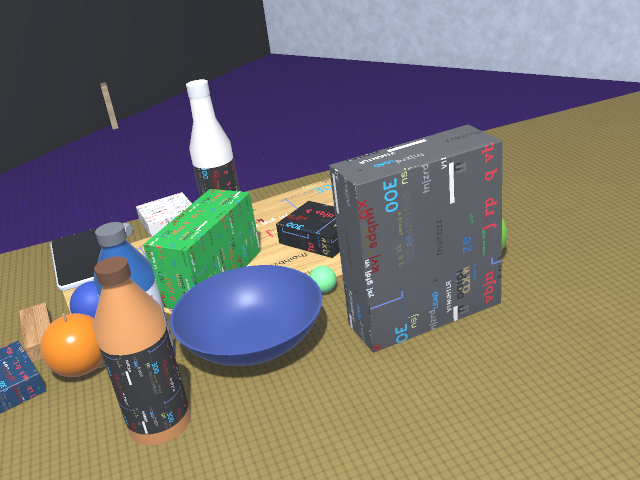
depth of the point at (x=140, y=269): 29.5 inches
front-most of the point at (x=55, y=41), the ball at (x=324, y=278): the ball at (x=324, y=278)
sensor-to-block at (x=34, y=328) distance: 34.4 inches
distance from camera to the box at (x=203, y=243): 34.6 inches
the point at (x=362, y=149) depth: 130.4 inches
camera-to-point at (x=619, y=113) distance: 51.3 inches
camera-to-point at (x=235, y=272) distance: 34.7 inches
